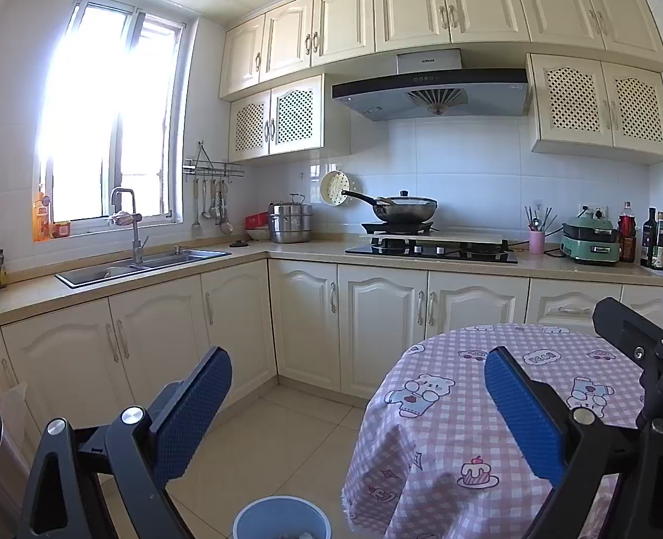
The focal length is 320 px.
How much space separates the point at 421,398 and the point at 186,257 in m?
1.34

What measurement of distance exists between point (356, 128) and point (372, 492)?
1873 mm

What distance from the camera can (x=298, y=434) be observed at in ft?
4.30

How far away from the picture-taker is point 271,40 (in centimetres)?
154.3

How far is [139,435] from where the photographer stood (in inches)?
2.74

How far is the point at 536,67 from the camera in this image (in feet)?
3.28

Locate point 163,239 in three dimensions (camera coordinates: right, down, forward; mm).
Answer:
(-965, -161, 1636)

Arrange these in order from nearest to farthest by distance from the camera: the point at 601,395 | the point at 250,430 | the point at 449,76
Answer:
the point at 601,395 → the point at 449,76 → the point at 250,430

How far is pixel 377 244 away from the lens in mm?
1597

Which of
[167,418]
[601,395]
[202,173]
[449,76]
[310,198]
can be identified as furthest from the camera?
[310,198]

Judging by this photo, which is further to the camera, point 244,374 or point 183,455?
point 244,374

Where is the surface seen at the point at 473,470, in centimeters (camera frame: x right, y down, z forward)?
(15.9, 23.8, 28.9)

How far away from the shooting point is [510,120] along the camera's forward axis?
4.505 feet

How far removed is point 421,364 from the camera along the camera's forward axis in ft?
1.87

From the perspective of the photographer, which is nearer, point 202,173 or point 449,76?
point 449,76

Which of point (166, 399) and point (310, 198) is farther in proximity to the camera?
point (310, 198)

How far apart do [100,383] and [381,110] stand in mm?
1799

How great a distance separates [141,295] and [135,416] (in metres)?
1.10

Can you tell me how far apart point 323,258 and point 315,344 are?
439 mm

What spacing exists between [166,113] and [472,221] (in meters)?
1.96

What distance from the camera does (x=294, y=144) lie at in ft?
5.63

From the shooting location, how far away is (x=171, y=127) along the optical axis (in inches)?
65.68

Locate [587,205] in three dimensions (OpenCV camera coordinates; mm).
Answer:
(1332, -329, 1238)
